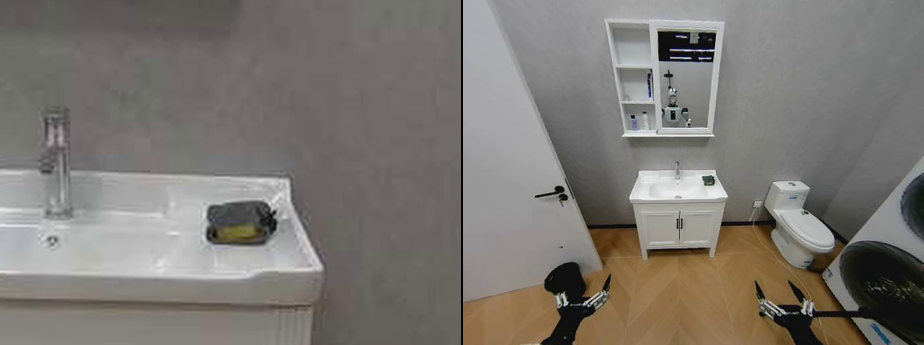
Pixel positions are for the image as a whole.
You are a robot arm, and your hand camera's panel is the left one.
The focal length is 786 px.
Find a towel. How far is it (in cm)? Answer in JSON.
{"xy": [239, 223], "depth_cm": 125.0}
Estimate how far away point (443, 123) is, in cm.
143.3
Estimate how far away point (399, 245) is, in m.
1.484
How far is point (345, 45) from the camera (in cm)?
139.0
